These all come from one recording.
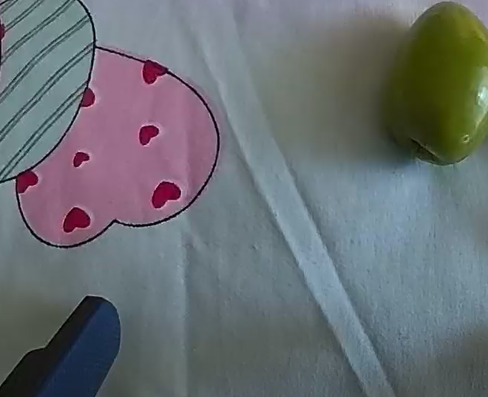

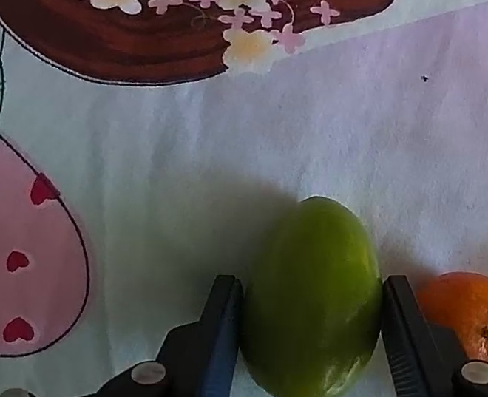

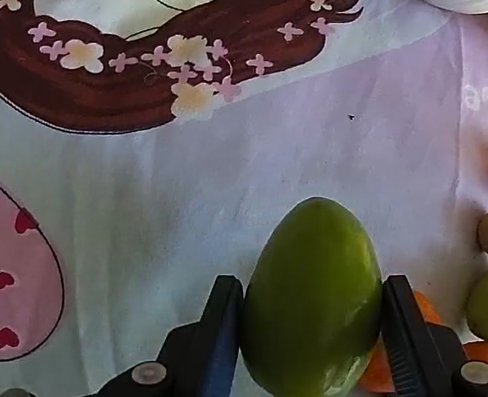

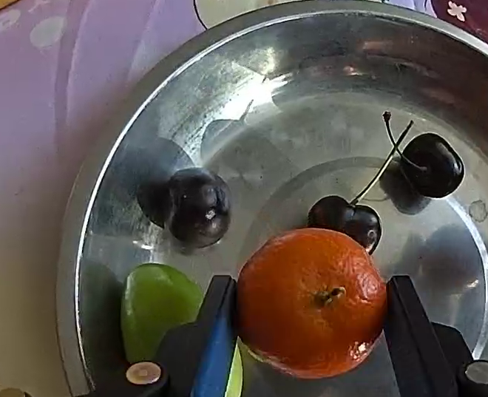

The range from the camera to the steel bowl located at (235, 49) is 17.0 cm.
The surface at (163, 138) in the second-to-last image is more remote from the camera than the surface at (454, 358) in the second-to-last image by 8.2 cm.
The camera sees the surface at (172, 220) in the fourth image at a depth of 15.7 cm.
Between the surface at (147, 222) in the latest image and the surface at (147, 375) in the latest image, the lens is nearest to the surface at (147, 375) in the latest image.
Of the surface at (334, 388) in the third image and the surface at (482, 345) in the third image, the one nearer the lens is the surface at (334, 388) in the third image.
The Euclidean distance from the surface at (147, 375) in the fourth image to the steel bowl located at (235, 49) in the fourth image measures 12.7 cm.
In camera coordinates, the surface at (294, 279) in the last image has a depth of 10.5 cm.
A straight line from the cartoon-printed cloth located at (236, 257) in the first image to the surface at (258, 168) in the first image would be 2.7 cm long.
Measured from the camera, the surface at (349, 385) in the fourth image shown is 16.6 cm away.
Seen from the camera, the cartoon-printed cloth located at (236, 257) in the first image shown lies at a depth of 13.1 cm.
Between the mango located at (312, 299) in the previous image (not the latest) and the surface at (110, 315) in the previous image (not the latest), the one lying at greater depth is the surface at (110, 315) in the previous image (not the latest).
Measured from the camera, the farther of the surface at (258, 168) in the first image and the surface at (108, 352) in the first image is the surface at (258, 168) in the first image.
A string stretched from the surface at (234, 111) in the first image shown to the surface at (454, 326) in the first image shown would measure 9.7 cm.
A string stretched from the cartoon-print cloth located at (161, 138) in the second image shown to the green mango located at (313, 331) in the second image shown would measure 6.8 cm.
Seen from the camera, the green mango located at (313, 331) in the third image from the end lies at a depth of 10.4 cm.
